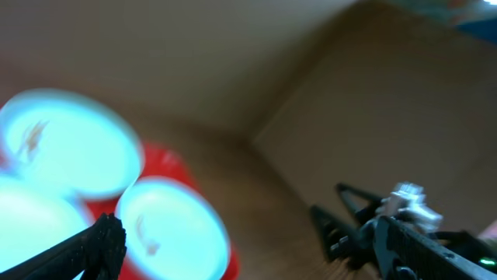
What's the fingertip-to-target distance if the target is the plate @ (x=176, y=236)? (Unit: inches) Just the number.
12

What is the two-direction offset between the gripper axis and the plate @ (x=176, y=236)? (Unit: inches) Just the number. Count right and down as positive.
[-4, 9]

